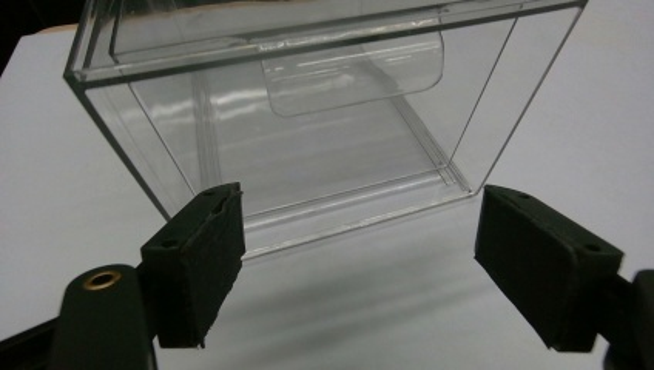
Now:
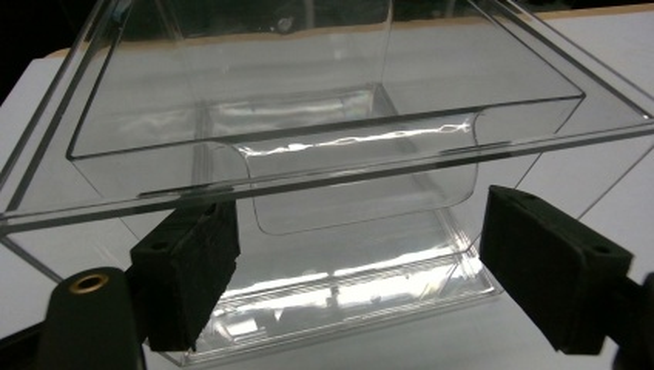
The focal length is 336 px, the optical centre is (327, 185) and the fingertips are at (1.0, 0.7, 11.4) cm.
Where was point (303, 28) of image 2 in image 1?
out of view
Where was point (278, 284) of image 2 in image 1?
[284, 204]
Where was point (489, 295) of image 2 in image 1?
[468, 197]
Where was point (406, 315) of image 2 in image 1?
[395, 217]
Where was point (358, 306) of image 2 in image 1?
[354, 214]
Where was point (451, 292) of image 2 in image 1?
[433, 198]
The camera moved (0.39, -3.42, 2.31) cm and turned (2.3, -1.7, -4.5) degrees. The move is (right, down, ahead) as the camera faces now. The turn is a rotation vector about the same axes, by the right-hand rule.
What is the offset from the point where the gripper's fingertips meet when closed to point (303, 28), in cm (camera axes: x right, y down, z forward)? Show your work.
Match in image 1: out of view, so can't triangulate
Depth ≈ 24.3 cm
Right of the camera = (x − centre x) × depth / focal length = (303 − 327) × 24.3 / 336 = -1.7 cm
Down from the camera = (y − centre y) × depth / focal length = (28 − 185) × 24.3 / 336 = -11.4 cm
From the fingertips = (right, down, depth) − fingertips = (-1.7, -11.4, 24.3) − (1.0, 0.7, 11.4) = (-2.7, -12.1, 12.9) cm
Between the fingers? no
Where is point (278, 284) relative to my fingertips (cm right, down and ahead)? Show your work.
Match in image 1: (284, 204)
Lens distortion: small
Without the rotation = (284, 204) rotated by (-2.3, 1.7, 4.5) degrees = (292, 214)
Shift in y = 214 − 284 = -70 px
Pixels from centre = 214 − 185 = 29 px
Depth = (focal length × move down − pixels from centre × move ahead) / shift = (336 × (-3.42) − 29 × 2.31) / (-70) = (-1149.12 − 66.99) / (-70) = -1216.11 / (-70) = 17.4 cm
Right of the camera = (x − centre x) × depth / focal length = (278 − 327) × 17.4 / 336 = -2.5 cm
Down from the camera = (y − centre y) × depth / focal length = (284 − 185) × 17.4 / 336 = 5.1 cm
From the fingertips = (right, down, depth) − fingertips = (-2.5, 5.1, 17.4) − (1.0, 0.7, 11.4) = (-3.5, 4.4, 6.0) cm
Between the fingers? no
